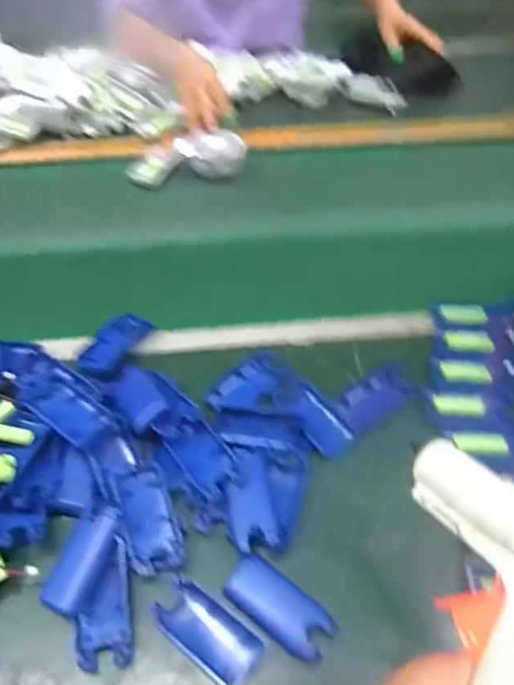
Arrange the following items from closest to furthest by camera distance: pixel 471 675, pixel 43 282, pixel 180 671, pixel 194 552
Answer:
pixel 471 675, pixel 180 671, pixel 194 552, pixel 43 282

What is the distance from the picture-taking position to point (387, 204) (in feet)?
2.96

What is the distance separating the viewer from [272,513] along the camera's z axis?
487mm

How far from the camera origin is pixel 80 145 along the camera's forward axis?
97.8 cm

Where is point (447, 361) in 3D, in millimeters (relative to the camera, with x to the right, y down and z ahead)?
(212, 21, 610)

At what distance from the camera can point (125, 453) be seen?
526mm

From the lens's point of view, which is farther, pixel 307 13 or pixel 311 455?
pixel 307 13

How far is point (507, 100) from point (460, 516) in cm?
121.9

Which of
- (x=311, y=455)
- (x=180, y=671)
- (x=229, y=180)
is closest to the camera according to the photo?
(x=180, y=671)

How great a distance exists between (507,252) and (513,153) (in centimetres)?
15.2

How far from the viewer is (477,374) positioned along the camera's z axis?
59.6cm

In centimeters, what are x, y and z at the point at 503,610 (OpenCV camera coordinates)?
(15.4, 16.8, 34.1)

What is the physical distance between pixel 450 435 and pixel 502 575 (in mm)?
211

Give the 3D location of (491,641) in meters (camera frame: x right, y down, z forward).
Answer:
(0.147, 0.187, 0.339)

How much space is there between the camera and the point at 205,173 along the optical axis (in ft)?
2.92

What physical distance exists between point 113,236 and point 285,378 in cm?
60.2

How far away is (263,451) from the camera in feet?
1.78

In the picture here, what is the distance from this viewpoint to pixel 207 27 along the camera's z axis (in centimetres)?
109.5

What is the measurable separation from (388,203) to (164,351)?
494 millimetres

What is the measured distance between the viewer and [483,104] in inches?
51.64

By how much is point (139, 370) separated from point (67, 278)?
1.698ft

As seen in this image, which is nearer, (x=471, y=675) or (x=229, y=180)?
(x=471, y=675)

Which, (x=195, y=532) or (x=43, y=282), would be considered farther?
(x=43, y=282)
